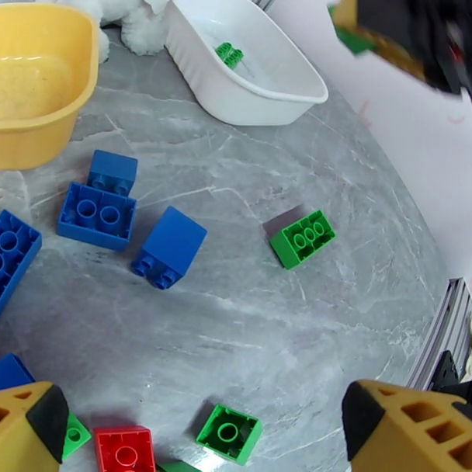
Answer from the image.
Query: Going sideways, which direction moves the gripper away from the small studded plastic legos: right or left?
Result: Right.
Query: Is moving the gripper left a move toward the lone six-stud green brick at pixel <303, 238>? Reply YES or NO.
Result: NO.
